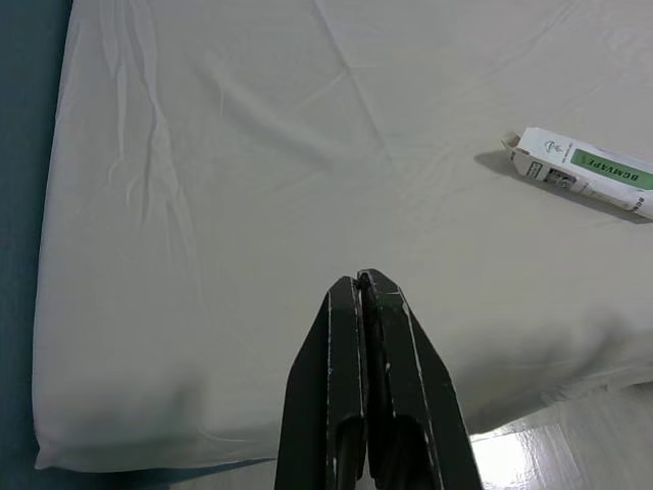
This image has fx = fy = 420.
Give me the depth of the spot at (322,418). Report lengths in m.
0.067 metres
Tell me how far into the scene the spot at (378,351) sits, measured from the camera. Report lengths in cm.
7.7 centimetres
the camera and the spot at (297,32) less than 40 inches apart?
yep
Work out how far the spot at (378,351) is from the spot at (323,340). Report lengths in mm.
11 millimetres
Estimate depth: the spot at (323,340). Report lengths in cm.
8.1 centimetres
